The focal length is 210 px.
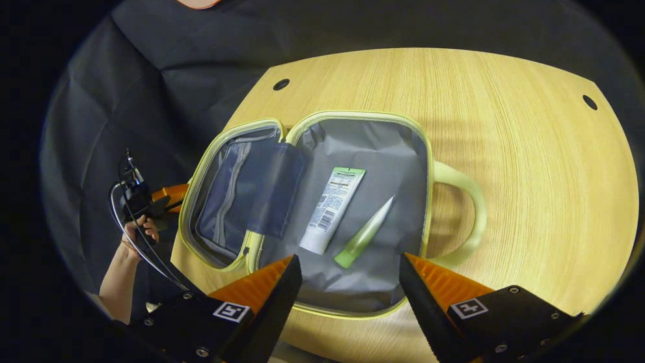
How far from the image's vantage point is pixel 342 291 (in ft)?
0.832

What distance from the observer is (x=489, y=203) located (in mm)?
228

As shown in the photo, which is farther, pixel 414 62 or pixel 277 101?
pixel 277 101

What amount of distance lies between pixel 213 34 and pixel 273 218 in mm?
638

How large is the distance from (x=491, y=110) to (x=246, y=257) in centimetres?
49.9

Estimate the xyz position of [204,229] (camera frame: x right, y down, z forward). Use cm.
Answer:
(-25.2, 11.8, 38.4)

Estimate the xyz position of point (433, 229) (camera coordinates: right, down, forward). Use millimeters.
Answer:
(150, 77, 252)

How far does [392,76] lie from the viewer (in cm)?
39.4

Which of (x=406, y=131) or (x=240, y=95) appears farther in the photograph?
(x=240, y=95)

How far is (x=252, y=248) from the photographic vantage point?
0.270 metres

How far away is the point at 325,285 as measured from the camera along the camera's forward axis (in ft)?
0.875

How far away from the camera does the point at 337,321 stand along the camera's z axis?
0.247 metres

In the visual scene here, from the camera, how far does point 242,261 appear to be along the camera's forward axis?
0.278 m

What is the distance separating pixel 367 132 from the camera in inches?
12.26

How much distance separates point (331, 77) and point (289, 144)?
0.286 meters

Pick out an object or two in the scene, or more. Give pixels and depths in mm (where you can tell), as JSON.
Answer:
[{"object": "white tube", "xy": [333, 209], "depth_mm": 299}, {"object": "wooden table", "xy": [532, 159]}, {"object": "green pointed tube", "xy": [364, 234], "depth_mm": 275}]

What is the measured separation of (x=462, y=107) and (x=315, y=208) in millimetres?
337

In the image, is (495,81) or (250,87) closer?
(495,81)
